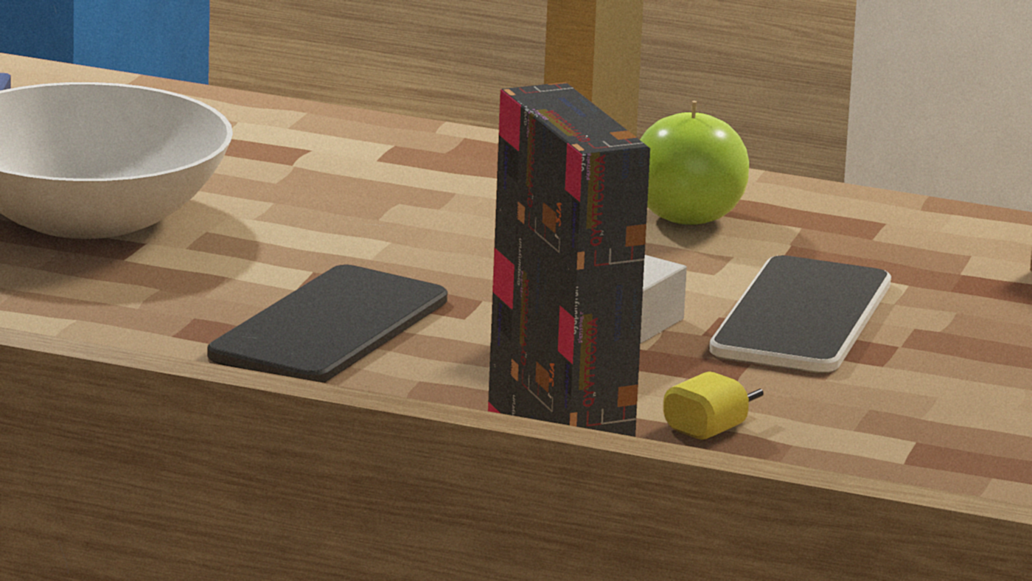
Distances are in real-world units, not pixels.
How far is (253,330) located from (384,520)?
35.3 centimetres

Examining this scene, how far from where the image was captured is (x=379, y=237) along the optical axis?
268.0 cm

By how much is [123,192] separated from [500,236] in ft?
1.034

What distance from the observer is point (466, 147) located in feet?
9.281

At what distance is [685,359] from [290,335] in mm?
217

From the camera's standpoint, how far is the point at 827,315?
2.569 m

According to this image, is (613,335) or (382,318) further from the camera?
(382,318)

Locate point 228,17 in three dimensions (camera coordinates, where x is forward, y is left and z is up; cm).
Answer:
(567.9, 35.6, 33.8)

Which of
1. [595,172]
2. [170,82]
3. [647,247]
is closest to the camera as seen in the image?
[595,172]

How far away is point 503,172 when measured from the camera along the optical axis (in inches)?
93.11

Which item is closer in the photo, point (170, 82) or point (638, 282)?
point (638, 282)

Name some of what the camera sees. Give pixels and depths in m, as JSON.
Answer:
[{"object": "plug", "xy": [707, 405], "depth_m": 2.408}, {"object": "bowl", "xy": [103, 146], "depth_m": 2.746}]

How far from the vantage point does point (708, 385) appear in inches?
95.37

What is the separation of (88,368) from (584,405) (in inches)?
10.44

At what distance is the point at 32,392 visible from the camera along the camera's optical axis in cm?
222.6

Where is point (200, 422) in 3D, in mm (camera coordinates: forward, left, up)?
(2200, 151, -63)

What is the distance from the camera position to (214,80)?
17.893 feet

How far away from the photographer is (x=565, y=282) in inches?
90.78
